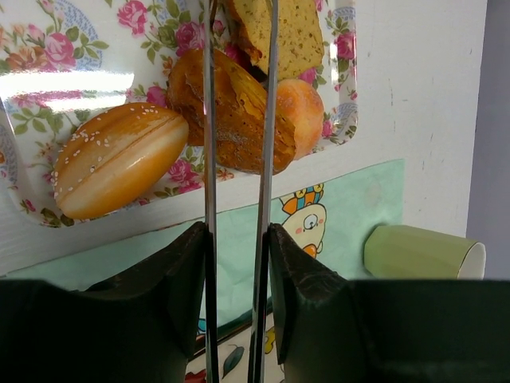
Should I advise someone starting from the darker brown roll to search to the right in the image for the pale green cup?
Answer:
yes
When rendering a z-buffer whose values increase with distance from the camera, which has the larger value, the sesame bun seen at (119, 159) or the pale green cup?
Answer:
the pale green cup
If the only one of the pale green cup and the darker brown roll left unmoved is the one nearest the lens, is the pale green cup left unmoved?
Answer:
no
Always grabbing the rightmost remaining item in view, which of the small round bun seen at (299, 116) or the sesame bun seen at (119, 159) gets picked second?
Answer:
the sesame bun
Moving straight at a fixed speed, which of the sesame bun seen at (119, 159) or the small round bun seen at (299, 116) would take the camera more seconds to touch?
Answer:
the small round bun
Working up from the photo's lower edge, would the sesame bun seen at (119, 159) be met later than the pale green cup?
Answer:
yes
